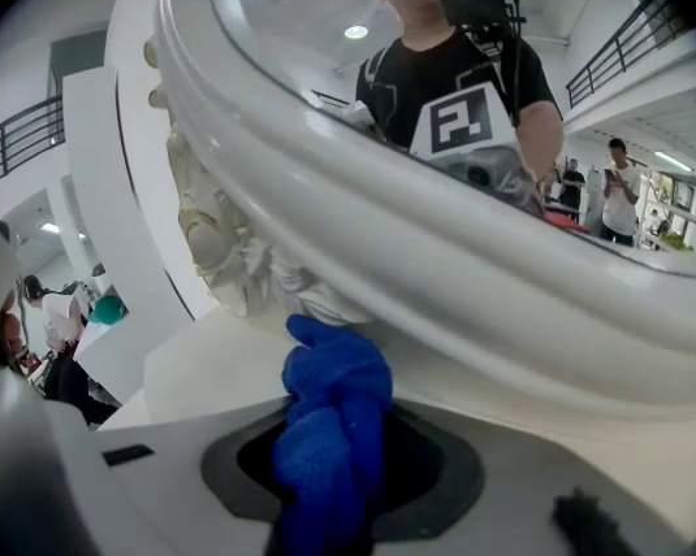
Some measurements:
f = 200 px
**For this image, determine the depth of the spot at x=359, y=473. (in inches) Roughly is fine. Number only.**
2

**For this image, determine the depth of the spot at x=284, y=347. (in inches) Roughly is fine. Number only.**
6

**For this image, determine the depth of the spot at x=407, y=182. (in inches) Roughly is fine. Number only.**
2

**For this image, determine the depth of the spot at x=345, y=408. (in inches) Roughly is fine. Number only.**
3

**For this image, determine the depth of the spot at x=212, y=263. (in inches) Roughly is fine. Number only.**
5

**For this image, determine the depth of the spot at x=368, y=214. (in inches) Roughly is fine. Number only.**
2

